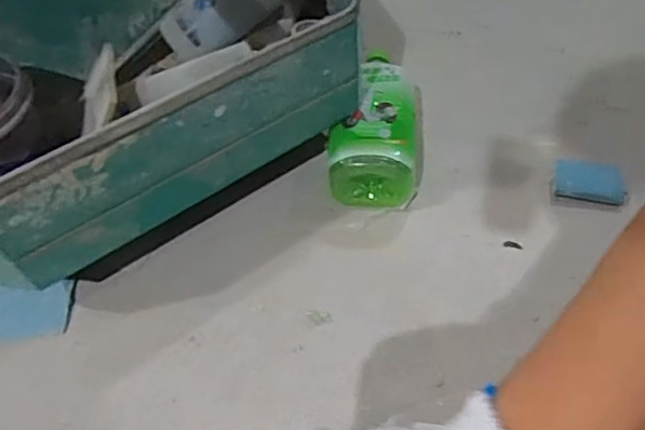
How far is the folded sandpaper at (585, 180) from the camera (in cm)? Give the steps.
Endpoints: (552, 177), (627, 189)
Actual size ≈ 8.7 cm
Size in pixels = sqrt((627 - 552)^2 + (189 - 177)^2) = 76 px
Focal length ≈ 600 px
Distance = focal length * actual size / size in pixels = 600 * 8.7 / 76 = 68.7 cm
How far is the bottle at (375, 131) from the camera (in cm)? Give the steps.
Endpoints: (375, 52), (374, 209)
Actual size ≈ 17.8 cm
Size in pixels = sqrt((375 - 374)^2 + (209 - 52)^2) = 157 px
Distance = focal length * actual size / size in pixels = 600 * 17.8 / 157 = 68.0 cm
